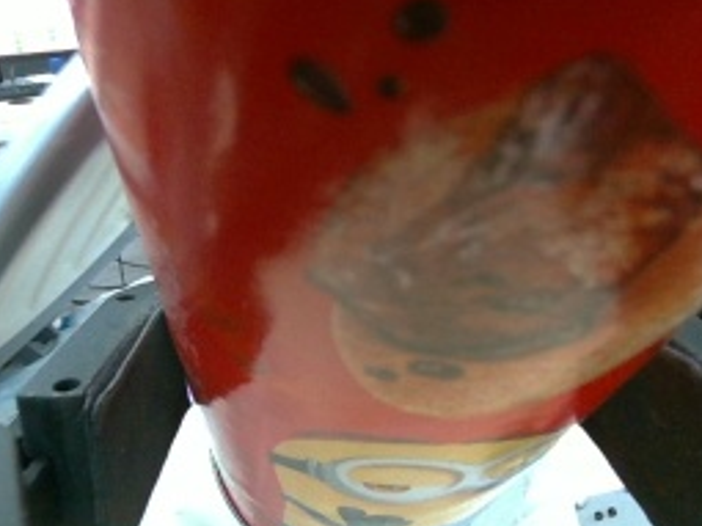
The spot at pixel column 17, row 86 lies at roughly 164.6 centimetres from the camera.
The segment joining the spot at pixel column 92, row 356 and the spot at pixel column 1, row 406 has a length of 16.7 centimetres.
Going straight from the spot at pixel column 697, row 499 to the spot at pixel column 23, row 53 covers 202.4 centimetres.
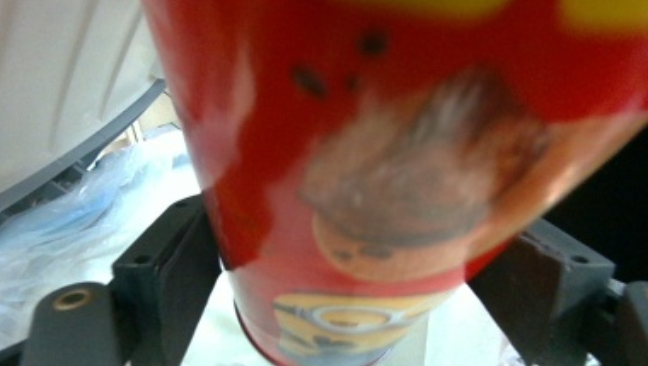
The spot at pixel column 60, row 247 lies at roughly 15.3 centimetres from the camera.
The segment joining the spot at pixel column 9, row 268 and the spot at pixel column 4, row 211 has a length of 2.3 centimetres.
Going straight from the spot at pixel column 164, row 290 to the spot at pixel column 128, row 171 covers 15.5 centimetres.
